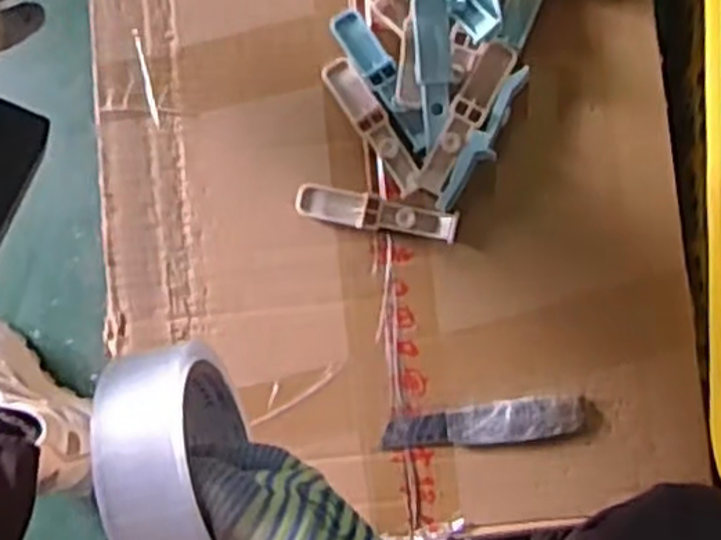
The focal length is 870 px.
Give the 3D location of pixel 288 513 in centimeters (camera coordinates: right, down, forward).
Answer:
(-2.6, 8.8, 31.9)

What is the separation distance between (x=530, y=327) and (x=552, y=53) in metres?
0.17

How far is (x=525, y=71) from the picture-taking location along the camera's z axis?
52.3 cm

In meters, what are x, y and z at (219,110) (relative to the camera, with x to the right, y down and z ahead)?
(-0.089, -0.102, 0.572)

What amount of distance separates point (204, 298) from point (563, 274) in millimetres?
224

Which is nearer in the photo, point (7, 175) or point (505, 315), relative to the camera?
point (7, 175)

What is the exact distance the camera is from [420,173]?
20.80 inches

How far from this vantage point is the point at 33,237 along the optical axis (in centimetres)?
93.2

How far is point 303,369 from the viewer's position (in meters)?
0.54

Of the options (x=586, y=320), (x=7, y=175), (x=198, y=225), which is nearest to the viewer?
(x=7, y=175)

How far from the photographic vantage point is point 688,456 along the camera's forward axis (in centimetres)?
48.3

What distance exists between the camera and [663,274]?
0.50 metres

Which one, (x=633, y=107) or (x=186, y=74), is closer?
(x=633, y=107)

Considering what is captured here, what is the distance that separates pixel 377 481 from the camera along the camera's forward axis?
0.52m

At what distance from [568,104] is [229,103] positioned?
0.21 m

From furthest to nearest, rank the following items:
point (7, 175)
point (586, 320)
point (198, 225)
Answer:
1. point (198, 225)
2. point (586, 320)
3. point (7, 175)

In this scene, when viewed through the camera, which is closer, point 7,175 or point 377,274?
point 7,175

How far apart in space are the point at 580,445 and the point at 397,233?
0.555ft

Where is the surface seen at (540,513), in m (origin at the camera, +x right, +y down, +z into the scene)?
(0.105, 0.142, 0.501)

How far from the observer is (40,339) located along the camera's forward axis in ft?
3.05

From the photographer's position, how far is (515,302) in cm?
51.8

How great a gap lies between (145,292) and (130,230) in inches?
1.59

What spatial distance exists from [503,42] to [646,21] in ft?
0.29
